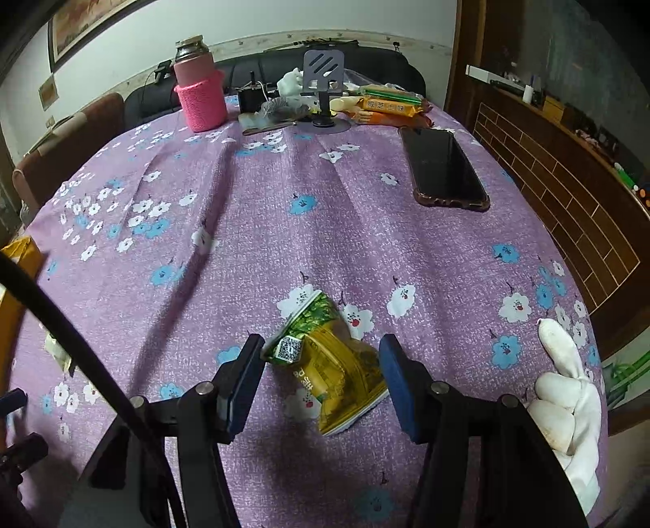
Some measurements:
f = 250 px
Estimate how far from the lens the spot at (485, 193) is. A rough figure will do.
19 cm
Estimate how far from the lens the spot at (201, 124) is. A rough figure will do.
33 cm
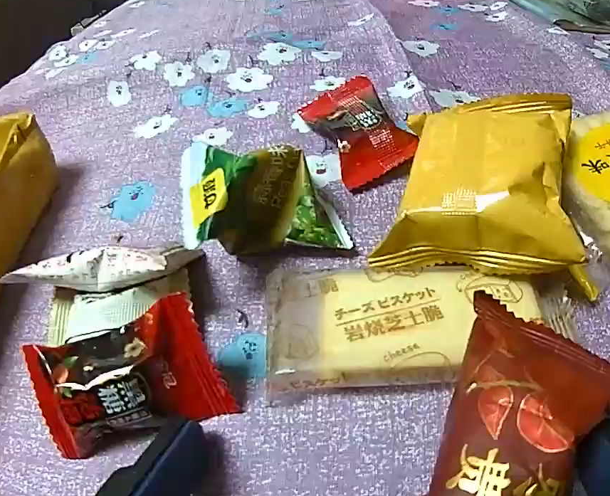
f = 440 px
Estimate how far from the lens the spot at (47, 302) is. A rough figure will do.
16 cm
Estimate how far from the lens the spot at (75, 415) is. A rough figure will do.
10 cm
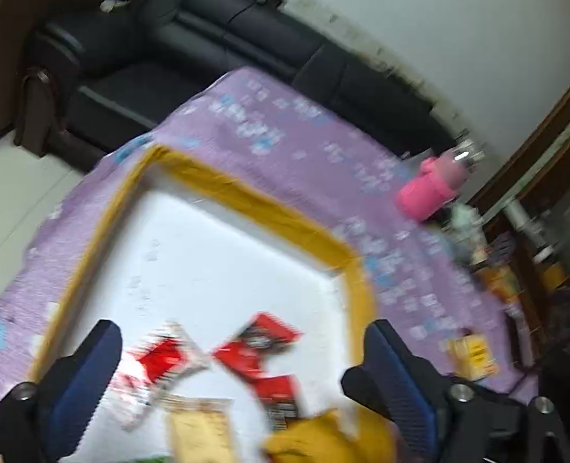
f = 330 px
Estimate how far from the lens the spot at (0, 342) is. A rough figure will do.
12 cm
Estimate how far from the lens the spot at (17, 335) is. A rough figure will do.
13 cm
